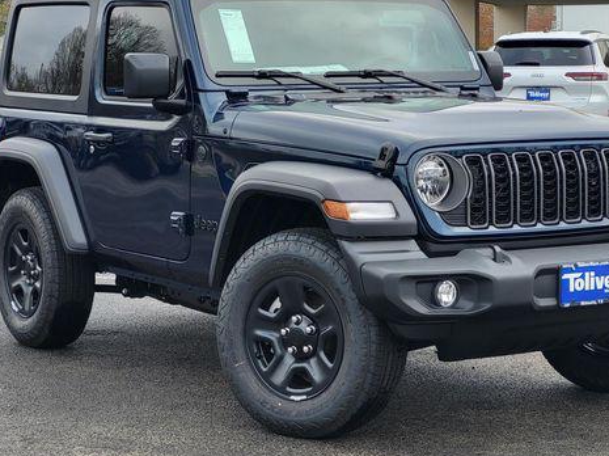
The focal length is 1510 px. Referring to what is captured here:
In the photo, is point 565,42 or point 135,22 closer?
point 135,22

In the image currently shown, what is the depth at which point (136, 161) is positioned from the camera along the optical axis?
272 inches

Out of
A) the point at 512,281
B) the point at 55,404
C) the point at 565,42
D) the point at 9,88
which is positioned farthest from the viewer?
the point at 565,42

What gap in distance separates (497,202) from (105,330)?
3.46 meters

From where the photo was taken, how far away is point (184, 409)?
6.56 m

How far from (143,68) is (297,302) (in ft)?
4.28

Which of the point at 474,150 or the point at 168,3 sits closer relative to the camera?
the point at 474,150

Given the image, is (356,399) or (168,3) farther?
(168,3)

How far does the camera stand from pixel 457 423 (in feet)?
20.4

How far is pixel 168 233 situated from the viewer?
22.0 feet

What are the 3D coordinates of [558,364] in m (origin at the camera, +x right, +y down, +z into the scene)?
(1.17, 0.63, 6.90)

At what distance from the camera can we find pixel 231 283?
6015 millimetres

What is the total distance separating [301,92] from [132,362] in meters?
1.81

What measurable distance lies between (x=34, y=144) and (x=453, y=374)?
2393mm

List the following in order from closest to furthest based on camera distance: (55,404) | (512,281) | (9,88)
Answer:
(512,281)
(55,404)
(9,88)

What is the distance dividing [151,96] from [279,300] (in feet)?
3.82

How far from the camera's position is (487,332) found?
18.3 feet

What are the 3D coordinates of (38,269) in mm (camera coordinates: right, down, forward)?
(-1365, 212, 7788)

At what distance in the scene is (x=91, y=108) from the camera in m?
7.31

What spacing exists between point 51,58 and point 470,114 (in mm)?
2674

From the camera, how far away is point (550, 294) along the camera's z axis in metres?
5.58

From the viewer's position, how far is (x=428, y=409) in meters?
6.49

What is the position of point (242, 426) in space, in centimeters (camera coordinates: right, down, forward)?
(-25, 82, 621)
